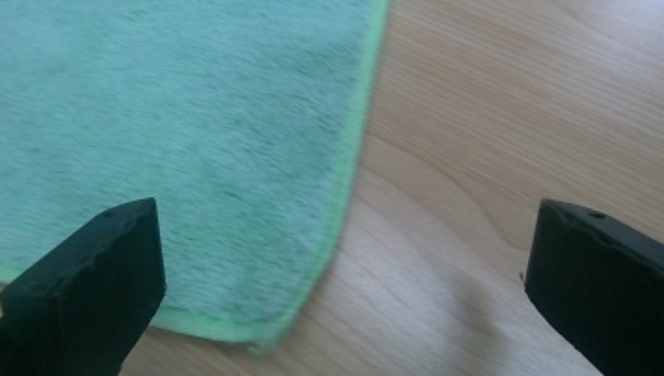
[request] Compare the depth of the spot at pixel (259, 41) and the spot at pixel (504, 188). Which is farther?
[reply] the spot at pixel (259, 41)
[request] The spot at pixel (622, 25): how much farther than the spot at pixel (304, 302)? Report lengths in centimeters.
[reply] 5.0 cm
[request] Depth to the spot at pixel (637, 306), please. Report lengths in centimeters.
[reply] 6.8 cm
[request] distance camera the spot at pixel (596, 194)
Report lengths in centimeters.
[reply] 13.6 cm
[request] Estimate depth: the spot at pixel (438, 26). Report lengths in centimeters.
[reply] 17.3 cm
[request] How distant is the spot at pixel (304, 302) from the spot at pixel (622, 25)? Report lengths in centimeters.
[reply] 16.9 cm
